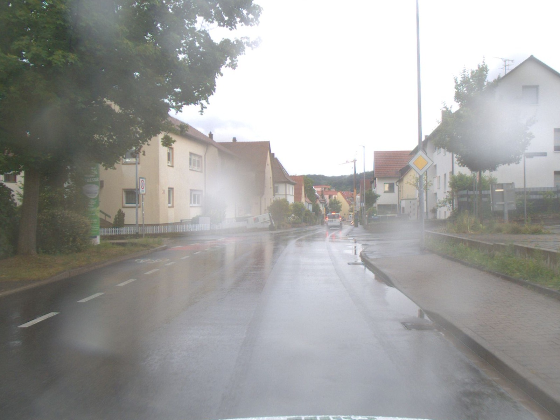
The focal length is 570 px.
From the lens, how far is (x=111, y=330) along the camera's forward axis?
721 cm

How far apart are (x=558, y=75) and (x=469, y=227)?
20909 mm

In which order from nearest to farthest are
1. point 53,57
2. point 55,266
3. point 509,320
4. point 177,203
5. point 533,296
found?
point 509,320, point 533,296, point 53,57, point 55,266, point 177,203

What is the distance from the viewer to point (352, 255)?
18.1m

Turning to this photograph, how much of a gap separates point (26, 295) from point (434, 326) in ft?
22.8

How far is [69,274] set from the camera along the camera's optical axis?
41.6ft

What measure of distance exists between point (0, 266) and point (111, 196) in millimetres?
26579

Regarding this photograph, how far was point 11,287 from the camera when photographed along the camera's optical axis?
35.6 feet

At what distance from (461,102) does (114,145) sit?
1212 cm

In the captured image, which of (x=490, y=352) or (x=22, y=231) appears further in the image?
(x=22, y=231)

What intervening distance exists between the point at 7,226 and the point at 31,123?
3.57 meters

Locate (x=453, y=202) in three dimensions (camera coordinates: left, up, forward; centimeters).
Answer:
(-1170, 48, 3769)

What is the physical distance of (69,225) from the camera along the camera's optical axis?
16440 millimetres

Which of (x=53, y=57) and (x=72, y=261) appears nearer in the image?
(x=53, y=57)

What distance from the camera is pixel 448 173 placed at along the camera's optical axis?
4028 cm

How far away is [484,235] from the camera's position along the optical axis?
17.0 meters

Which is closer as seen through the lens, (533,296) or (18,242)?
(533,296)

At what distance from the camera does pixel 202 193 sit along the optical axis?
161 feet

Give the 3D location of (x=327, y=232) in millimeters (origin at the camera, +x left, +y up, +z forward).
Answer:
(-5640, -2594, 67466)

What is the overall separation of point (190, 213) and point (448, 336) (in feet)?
129

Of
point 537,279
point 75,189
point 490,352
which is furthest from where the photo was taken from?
point 75,189

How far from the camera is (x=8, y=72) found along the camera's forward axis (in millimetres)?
10683

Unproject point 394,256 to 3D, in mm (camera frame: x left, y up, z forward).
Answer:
(-3635, -1407, 17799)
